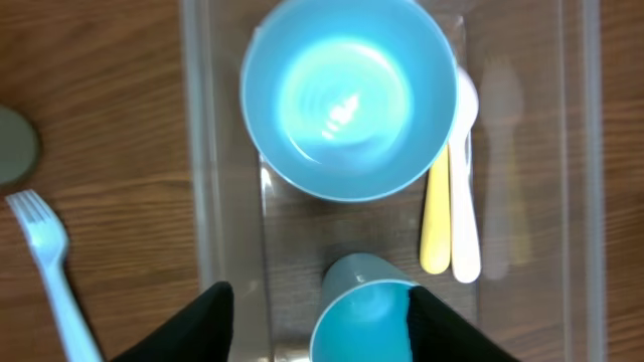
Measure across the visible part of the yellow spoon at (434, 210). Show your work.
Actual size ≈ 1.9 cm
Endpoints: (424, 210), (450, 210)
Size in pixels = 450 - 424 = 26 px
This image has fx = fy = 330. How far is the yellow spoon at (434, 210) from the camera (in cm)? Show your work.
Depth = focal length * actual size / size in pixels = 330 * 1.9 / 26 = 24.1 cm
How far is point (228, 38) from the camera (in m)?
0.239
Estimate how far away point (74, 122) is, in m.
0.240
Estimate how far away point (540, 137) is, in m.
0.246
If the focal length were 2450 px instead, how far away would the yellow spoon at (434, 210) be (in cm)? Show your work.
Depth = focal length * actual size / size in pixels = 2450 * 1.9 / 26 = 179.0 cm
